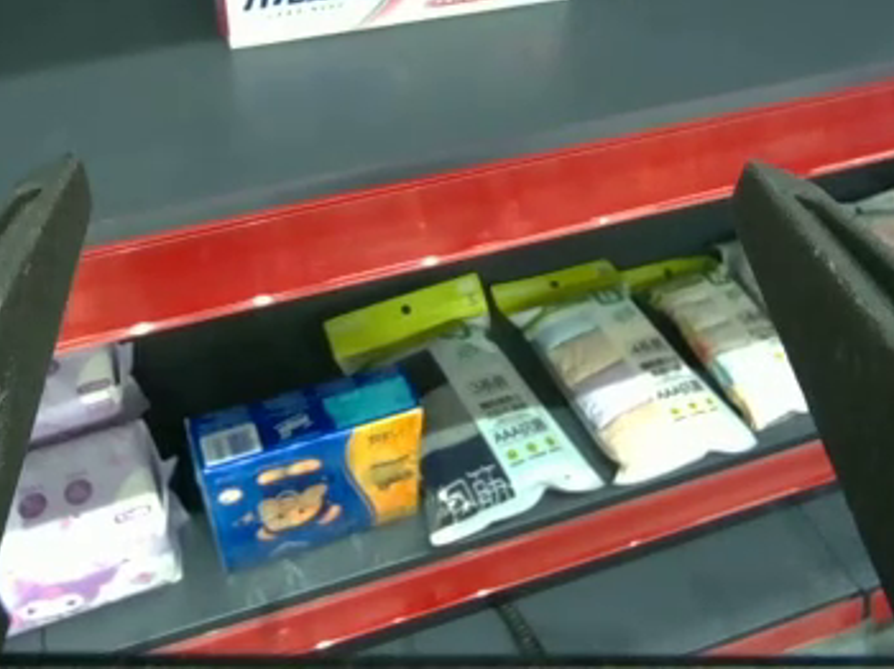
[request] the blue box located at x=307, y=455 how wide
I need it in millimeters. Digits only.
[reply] 157
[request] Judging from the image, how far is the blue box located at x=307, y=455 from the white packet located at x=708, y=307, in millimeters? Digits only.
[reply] 449
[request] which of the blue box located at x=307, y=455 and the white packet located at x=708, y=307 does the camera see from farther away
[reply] white packet
